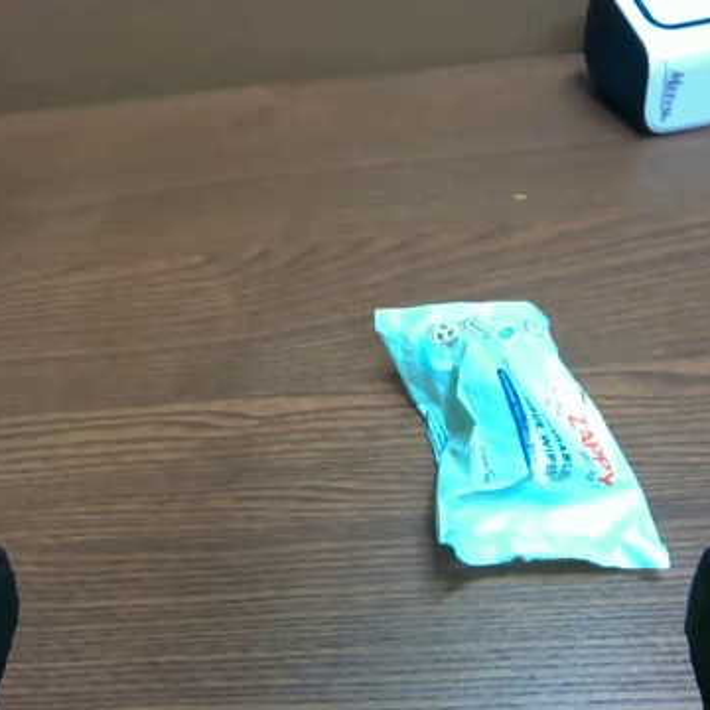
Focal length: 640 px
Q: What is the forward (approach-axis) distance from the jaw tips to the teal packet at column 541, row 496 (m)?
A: 0.118
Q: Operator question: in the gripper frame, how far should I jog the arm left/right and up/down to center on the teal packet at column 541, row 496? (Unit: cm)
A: 7.4 right, 7.7 down
